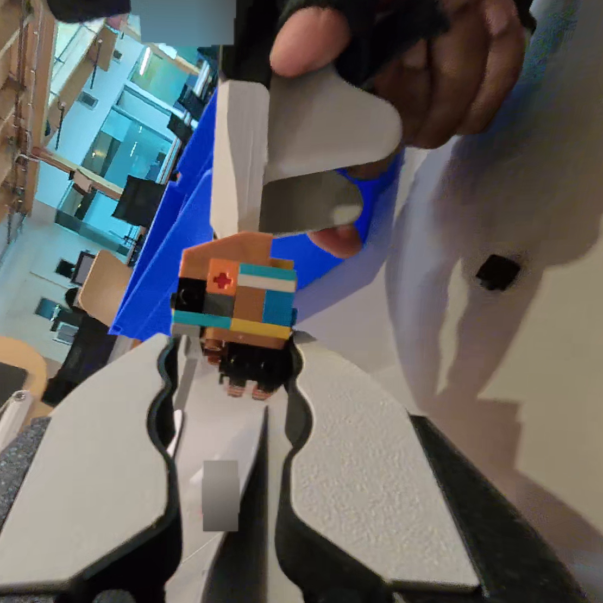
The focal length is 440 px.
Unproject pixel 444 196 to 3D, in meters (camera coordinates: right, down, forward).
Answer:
(0.065, -0.047, 0.237)

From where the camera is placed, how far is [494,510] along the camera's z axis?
7.4 cm

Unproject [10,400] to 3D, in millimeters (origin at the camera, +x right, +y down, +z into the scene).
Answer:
(-327, 111, 432)

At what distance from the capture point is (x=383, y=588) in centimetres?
5.9

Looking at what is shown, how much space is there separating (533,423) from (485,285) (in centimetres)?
5.5

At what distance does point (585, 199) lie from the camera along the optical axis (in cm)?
16.9

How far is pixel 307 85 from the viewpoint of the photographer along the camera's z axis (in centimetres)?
15.5

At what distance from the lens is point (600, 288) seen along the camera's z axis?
0.483 ft

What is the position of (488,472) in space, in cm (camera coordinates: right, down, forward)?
(5.7, 5.6, 14.2)

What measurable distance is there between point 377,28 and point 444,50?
1.21 inches

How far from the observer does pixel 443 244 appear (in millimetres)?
218

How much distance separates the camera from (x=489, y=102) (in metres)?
0.20

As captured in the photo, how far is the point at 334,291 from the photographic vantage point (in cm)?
28.5

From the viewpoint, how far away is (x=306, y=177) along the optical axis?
0.621 feet
